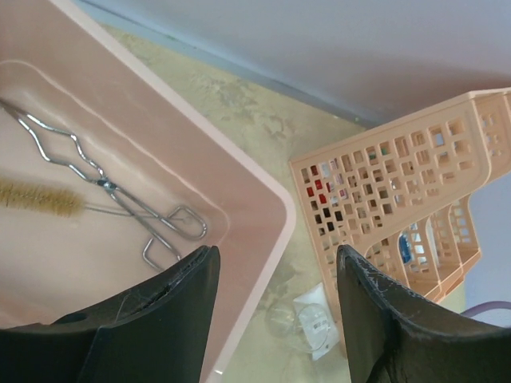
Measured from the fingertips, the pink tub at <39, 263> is 11.2 in away.
